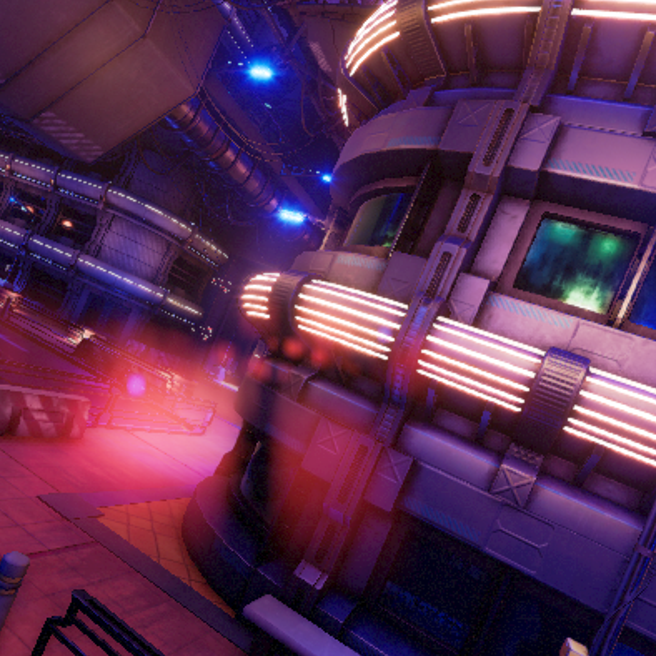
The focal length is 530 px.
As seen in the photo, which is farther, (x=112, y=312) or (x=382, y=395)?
(x=112, y=312)

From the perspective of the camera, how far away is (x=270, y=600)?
628cm

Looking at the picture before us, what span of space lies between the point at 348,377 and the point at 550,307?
2802 millimetres

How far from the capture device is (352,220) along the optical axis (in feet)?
37.1

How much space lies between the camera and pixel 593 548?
20.0 feet

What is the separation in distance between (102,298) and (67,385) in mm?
17615

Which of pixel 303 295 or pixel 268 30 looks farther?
pixel 268 30

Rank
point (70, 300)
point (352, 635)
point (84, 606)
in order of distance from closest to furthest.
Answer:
point (84, 606) < point (352, 635) < point (70, 300)

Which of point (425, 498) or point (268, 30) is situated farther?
point (268, 30)

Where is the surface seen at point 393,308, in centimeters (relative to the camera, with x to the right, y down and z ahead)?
(77, -21, 661)

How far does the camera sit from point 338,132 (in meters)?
39.6

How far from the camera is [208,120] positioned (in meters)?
22.7

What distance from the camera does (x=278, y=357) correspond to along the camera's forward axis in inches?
363

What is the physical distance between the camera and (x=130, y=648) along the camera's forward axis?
3.49m

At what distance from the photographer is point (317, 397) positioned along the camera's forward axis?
303 inches

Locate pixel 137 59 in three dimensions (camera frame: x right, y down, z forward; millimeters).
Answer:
(-6067, -8423, 16745)

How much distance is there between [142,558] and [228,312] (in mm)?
34574

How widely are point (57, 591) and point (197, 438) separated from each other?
11.4 m

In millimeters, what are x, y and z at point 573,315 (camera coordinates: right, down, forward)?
(2979, -129, 6900)

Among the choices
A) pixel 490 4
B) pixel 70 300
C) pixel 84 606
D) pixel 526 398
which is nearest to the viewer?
pixel 84 606

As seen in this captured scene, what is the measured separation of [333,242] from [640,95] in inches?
248

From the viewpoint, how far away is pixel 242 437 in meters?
11.2

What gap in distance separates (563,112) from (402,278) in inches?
115
